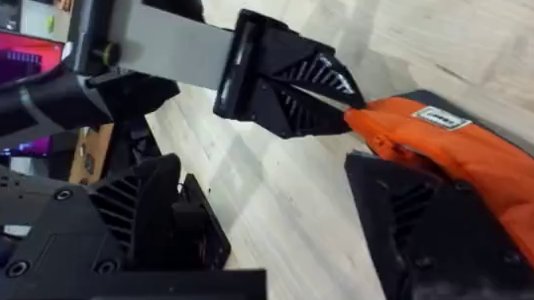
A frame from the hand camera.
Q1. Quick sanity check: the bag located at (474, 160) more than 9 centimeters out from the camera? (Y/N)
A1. Y

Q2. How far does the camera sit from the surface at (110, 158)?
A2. 161.1 centimeters

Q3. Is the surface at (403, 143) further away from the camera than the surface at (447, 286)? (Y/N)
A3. Y

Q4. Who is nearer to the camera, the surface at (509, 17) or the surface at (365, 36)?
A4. The surface at (509, 17)

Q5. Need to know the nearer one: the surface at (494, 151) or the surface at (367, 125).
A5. The surface at (494, 151)

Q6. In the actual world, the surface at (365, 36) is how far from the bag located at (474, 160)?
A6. 21.8 centimeters

